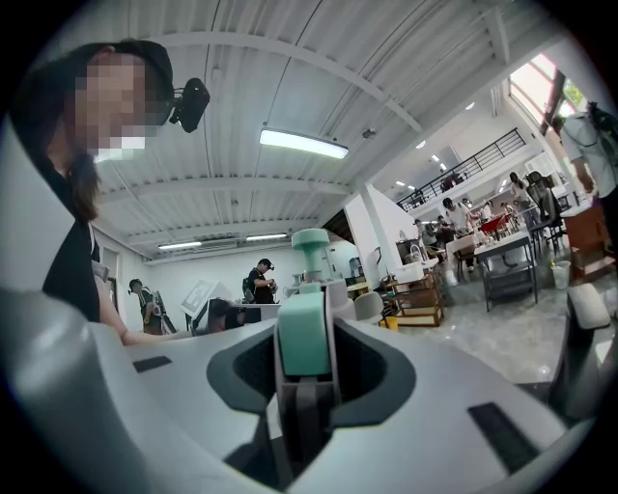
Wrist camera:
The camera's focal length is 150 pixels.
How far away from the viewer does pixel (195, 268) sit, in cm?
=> 403.9 centimeters
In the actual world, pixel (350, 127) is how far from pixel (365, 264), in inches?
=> 112.9 inches
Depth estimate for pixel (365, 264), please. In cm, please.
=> 343.2 centimeters
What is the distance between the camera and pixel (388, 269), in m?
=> 2.549 meters
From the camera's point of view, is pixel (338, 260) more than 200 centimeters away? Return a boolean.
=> True
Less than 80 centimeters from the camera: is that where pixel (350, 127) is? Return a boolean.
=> False
